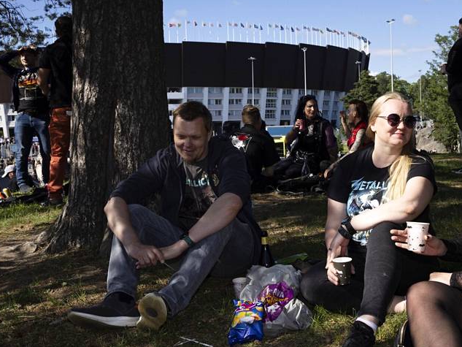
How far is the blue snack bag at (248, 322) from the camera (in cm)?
414.8
